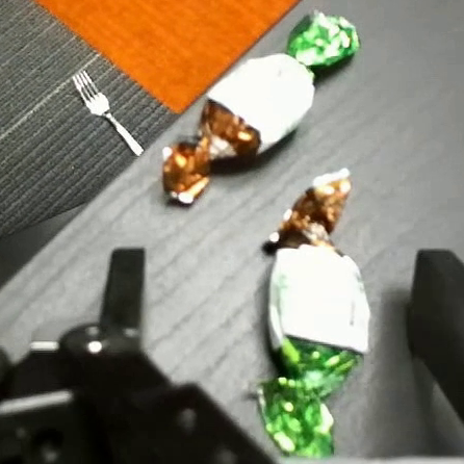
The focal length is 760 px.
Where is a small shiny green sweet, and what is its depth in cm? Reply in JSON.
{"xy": [323, 43], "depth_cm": 19.6}
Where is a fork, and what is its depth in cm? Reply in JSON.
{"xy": [96, 103], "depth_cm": 107.2}
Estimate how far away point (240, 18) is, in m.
1.138
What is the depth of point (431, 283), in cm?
15.6
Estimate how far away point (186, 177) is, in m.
0.179
